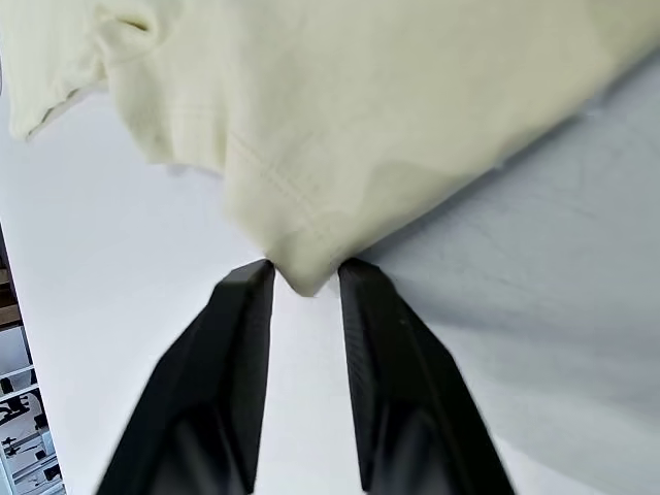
distance from pixel (253, 294) to pixel (396, 212) (centimetres)?
3.9

is the camera less than 20cm away from pixel (291, 67)
Write 1 for yes and 0 for no.
1

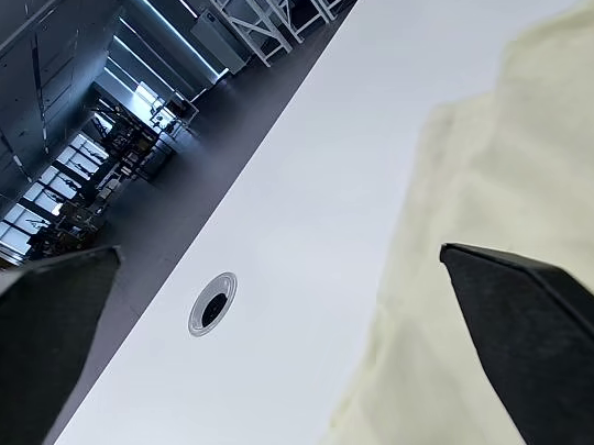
distance from pixel (356, 135) to pixel (224, 286) (centimetres)?
19.3

is the camera less than 40cm away from pixel (270, 437)
Write 1 for yes and 0 for no.
1

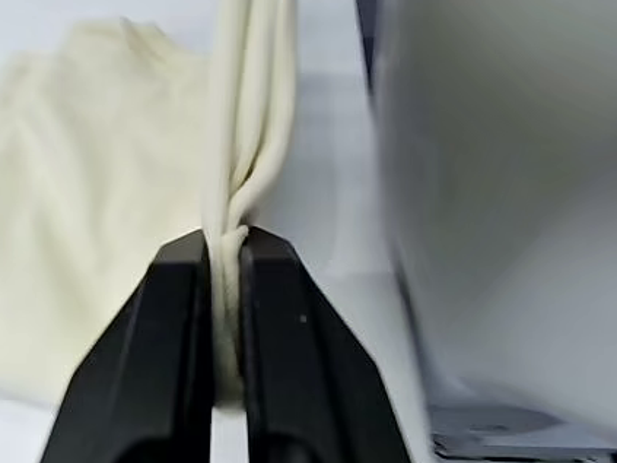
distance from pixel (220, 256) to pixel (51, 105) (centimetres)?
23.8

is the camera less than 4cm away from pixel (175, 285)
Write 1 for yes and 0 for no.
0

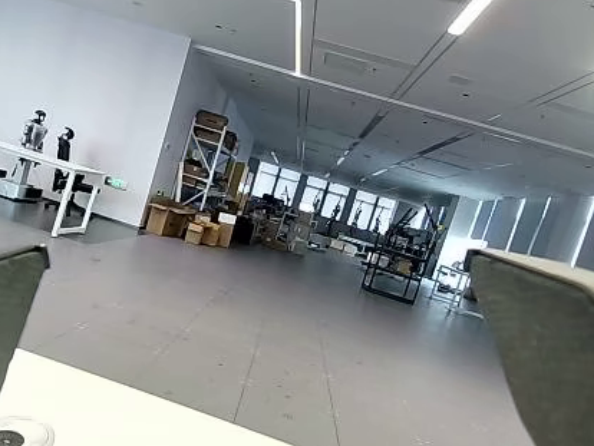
distance from pixel (7, 432) to pixel (121, 439) (centimetres)?
9.3

is the camera less than 70cm away from pixel (121, 439)
Write 1 for yes and 0 for no.
1

